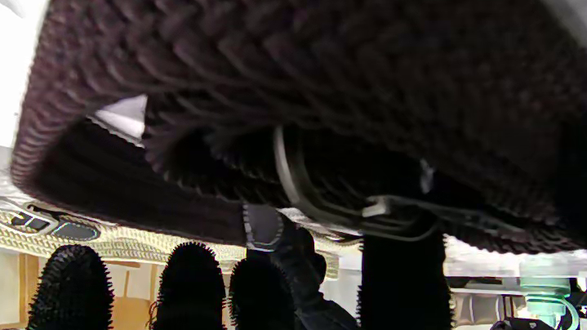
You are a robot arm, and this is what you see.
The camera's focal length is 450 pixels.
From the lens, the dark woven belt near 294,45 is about 2.3 inches away.
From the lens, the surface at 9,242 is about 13.8 inches away.
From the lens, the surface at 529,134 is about 2.7 inches away.
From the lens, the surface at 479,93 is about 2.5 inches away.
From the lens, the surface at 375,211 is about 4.0 inches away.
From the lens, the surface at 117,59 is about 2.6 inches away.
